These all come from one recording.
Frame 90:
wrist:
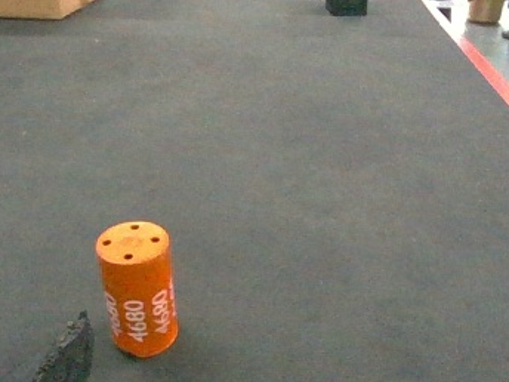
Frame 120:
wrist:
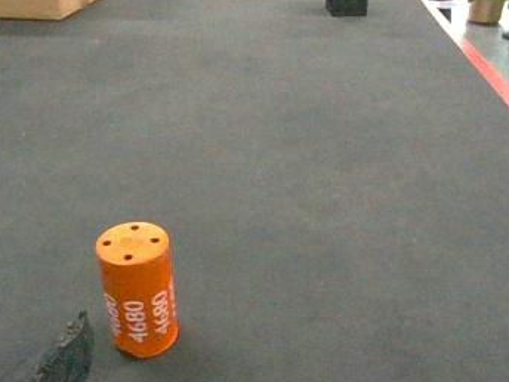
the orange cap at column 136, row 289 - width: 0.04 meters
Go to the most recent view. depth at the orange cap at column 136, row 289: 0.36 meters
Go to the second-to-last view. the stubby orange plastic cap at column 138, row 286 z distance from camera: 0.36 meters
